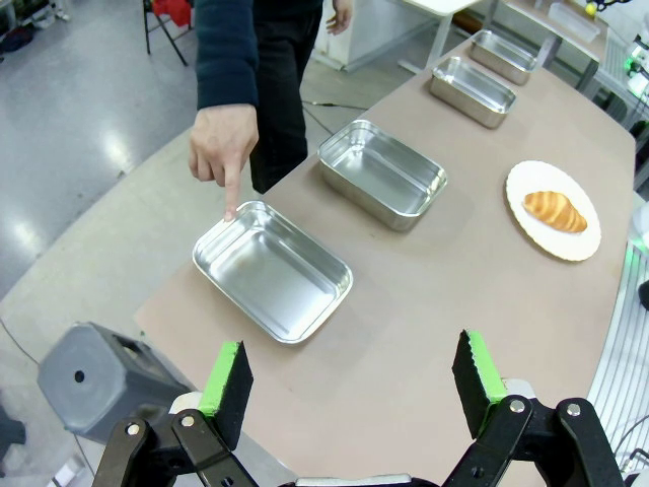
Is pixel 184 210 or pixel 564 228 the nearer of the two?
pixel 564 228

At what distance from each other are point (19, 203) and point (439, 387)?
7.294 ft

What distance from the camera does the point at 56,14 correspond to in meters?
2.593

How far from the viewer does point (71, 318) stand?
1319mm

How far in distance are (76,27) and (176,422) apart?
4014 mm

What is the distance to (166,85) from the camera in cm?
202.9

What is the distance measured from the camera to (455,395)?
0.438 m

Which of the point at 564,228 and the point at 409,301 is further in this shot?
the point at 564,228

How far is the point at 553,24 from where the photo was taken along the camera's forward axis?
4.457ft

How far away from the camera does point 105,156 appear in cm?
173.6

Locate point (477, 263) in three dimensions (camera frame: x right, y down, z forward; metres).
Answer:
(0.236, 0.022, 0.538)

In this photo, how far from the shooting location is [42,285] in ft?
4.489

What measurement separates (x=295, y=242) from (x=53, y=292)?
149.8 centimetres

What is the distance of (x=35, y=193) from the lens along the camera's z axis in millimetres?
1599

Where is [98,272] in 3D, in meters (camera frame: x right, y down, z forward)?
(-1.014, 0.104, 1.435)

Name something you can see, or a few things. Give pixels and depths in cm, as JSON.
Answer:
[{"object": "container", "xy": [272, 285], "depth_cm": 49.6}, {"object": "bread", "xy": [555, 210], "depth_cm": 55.8}]

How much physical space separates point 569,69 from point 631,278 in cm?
316.7

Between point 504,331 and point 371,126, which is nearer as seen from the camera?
point 504,331
